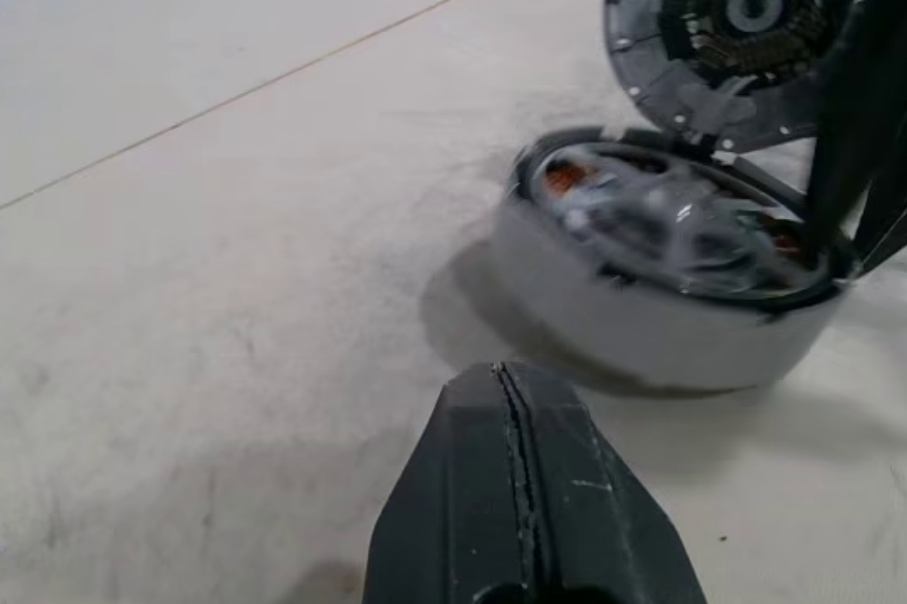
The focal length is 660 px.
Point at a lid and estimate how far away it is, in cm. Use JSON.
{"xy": [727, 15], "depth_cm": 16.1}
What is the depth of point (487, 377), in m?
0.086
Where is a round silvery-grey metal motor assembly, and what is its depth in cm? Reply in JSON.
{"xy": [660, 255], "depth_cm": 15.7}
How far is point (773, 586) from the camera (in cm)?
13.6
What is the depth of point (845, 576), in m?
0.137
